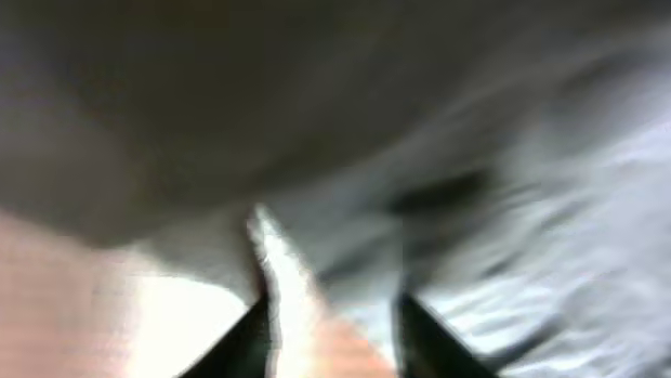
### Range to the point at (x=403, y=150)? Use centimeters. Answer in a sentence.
The estimated depth of the point at (x=403, y=150) from the camera is 7.8 centimeters.

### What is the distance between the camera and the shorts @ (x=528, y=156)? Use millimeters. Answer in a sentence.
In this image, the depth of the shorts @ (x=528, y=156) is roughly 86 millimeters.

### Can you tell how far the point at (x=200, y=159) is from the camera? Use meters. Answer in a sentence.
The depth of the point at (x=200, y=159) is 0.070 meters.

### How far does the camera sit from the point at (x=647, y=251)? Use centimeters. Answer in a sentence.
In this image, the depth of the point at (x=647, y=251) is roughly 11.9 centimeters.

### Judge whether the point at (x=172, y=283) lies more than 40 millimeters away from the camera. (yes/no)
yes

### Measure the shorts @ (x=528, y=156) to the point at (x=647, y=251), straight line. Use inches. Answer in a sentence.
A straight line from the shorts @ (x=528, y=156) to the point at (x=647, y=251) would be 2.9 inches long.

